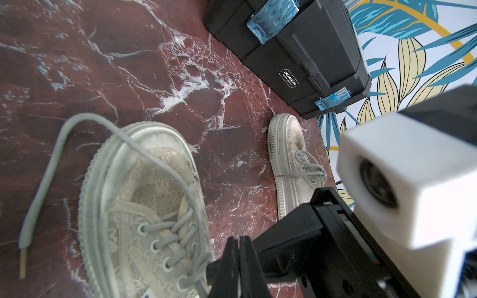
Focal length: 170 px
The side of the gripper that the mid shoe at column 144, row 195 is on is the left.
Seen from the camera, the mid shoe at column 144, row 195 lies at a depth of 14 centimeters.
